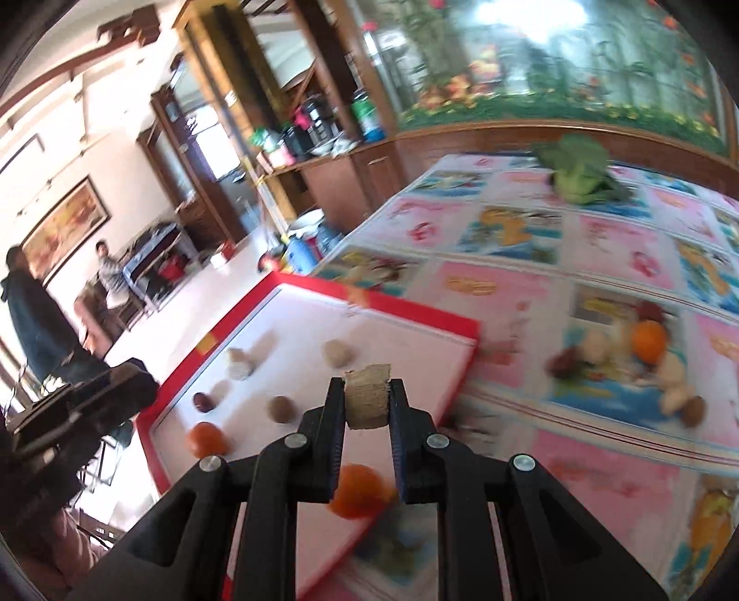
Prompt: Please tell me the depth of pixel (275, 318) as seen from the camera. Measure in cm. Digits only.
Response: 30.9

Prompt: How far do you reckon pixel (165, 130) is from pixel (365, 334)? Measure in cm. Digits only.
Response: 389.5

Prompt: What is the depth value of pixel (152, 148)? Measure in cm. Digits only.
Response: 297.5

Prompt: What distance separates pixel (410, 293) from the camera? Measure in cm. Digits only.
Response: 28.5

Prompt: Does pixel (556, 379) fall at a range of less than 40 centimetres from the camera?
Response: Yes

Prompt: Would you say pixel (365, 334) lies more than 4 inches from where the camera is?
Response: Yes

